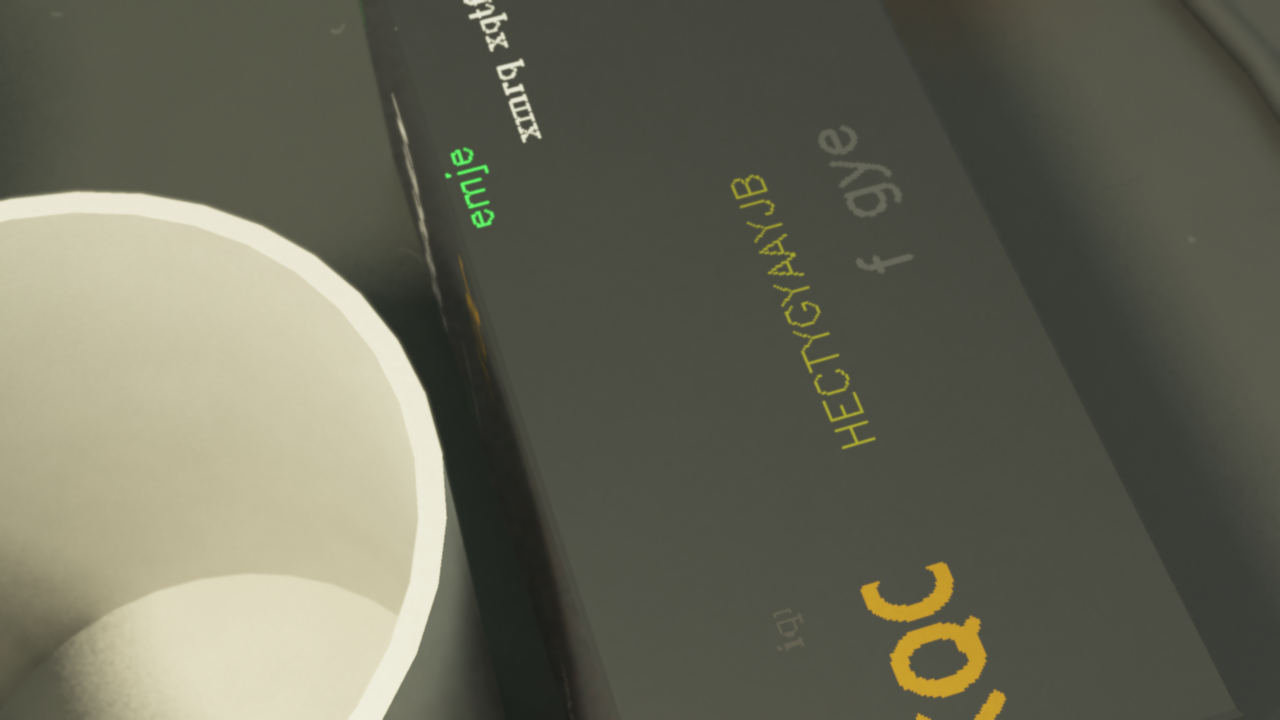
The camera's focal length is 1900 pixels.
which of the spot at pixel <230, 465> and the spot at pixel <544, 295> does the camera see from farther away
I think the spot at pixel <230, 465>.

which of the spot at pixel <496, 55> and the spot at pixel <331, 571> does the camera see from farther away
I think the spot at pixel <331, 571>.

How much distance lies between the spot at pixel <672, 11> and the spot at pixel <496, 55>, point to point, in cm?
Roughly 2.4 cm.

